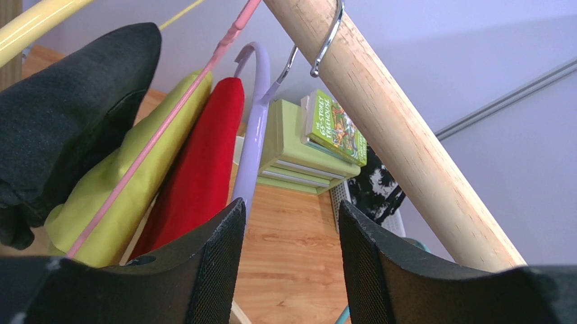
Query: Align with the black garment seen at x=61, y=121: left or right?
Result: left
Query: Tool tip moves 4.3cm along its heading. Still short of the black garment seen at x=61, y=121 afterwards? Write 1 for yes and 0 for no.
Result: 1
